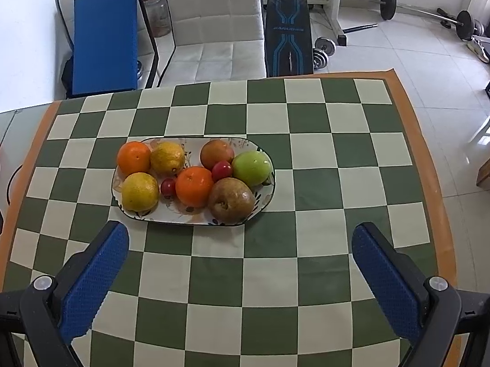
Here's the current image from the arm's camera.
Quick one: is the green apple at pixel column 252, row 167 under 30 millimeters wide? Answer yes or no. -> No.
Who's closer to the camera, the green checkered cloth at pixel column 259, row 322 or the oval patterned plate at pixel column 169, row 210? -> The green checkered cloth is the nearer one.
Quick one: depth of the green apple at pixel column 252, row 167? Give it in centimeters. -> Roughly 40.9 centimeters.
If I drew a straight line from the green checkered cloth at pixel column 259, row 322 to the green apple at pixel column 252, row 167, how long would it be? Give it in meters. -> It comes to 0.228 meters.
